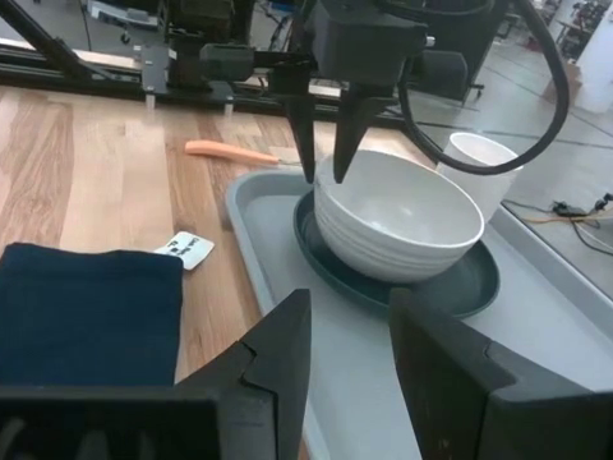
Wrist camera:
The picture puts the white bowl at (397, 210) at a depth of 41 centimetres.
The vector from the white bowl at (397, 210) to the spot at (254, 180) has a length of 15 centimetres.
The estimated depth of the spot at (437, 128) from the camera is 337 centimetres.
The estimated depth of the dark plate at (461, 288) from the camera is 38 centimetres.
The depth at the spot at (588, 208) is 287 centimetres.
